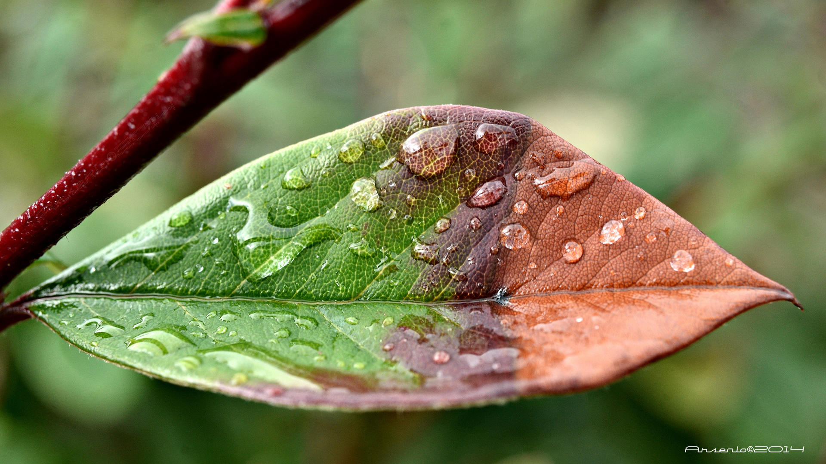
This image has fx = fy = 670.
Not the pixel distance, the real one: how far is the wet leaf at (403, 273) from the water droplet at (566, 180)?
about 0.5 inches
What is the length of the wet leaf at (403, 273) at its widest or tallest, whichever is longer?
about 1.9 inches
From this photo, how wide is the wet leaf at (403, 273)?
about 0.8 inches
Work out how far the wet leaf at (403, 273) is from the camera's viewpoint.
about 1.7 inches
